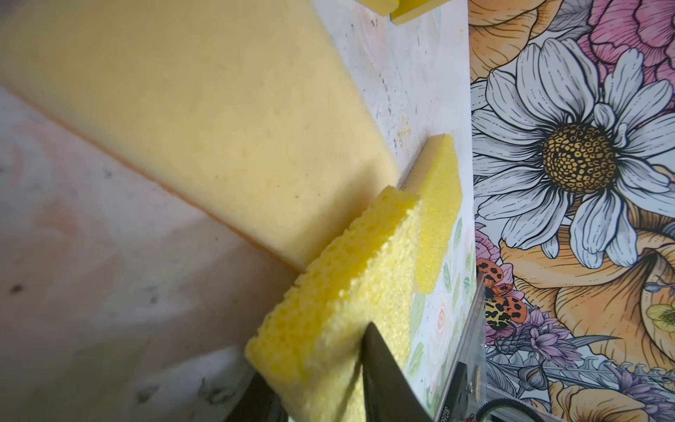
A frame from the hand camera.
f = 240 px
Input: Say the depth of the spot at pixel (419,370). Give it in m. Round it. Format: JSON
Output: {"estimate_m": 0.22}
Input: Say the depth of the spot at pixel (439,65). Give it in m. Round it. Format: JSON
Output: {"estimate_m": 0.24}
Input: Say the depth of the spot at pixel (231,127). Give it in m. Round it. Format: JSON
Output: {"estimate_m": 0.06}
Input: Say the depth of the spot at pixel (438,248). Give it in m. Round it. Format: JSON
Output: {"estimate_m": 0.19}
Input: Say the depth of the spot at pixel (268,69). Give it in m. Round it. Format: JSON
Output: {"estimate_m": 0.07}
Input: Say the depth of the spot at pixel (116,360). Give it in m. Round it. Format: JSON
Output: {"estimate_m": 0.06}
